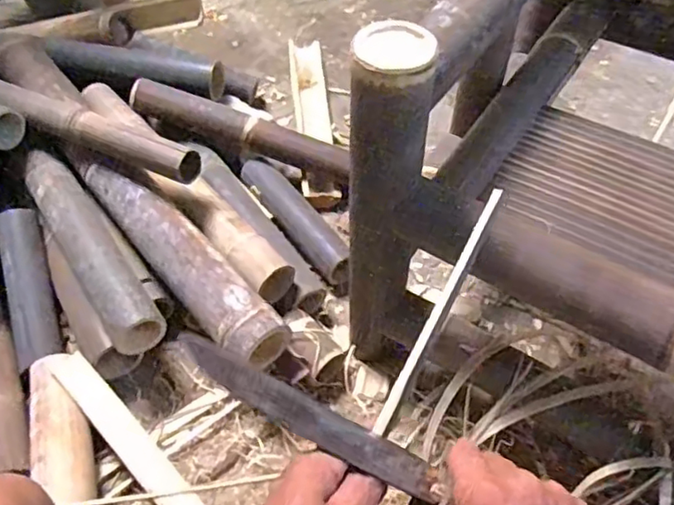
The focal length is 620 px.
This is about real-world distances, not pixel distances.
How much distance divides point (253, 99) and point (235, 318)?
607 mm

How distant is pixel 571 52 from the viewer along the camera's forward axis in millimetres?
779

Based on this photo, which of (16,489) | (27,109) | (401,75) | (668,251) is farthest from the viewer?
(27,109)

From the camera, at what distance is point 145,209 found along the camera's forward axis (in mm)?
876

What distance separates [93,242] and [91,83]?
16.45 inches

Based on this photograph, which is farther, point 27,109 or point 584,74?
point 584,74

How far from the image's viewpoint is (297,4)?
4.703 ft

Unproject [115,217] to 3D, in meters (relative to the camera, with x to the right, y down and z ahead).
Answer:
(-0.317, -0.050, 0.885)

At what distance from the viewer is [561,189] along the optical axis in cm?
64.2

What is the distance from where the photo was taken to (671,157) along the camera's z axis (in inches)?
26.05

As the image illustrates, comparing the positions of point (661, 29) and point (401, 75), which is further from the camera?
point (661, 29)

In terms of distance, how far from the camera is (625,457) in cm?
65.4

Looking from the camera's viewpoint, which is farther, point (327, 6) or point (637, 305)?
point (327, 6)

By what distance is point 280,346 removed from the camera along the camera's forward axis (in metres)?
0.80

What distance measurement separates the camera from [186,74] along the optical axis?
1175 mm

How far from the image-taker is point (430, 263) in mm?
975

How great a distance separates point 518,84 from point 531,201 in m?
0.22

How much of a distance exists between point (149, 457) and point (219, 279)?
243mm

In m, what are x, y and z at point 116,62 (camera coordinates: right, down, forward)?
(-0.400, -0.345, 1.121)

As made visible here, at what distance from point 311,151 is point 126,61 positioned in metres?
0.38

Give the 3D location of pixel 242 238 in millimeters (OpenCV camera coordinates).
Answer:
(-133, -19, 868)

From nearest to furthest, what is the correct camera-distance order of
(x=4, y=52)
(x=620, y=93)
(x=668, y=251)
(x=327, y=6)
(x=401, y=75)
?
(x=401, y=75) → (x=668, y=251) → (x=4, y=52) → (x=620, y=93) → (x=327, y=6)

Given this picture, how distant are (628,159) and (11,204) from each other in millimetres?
854
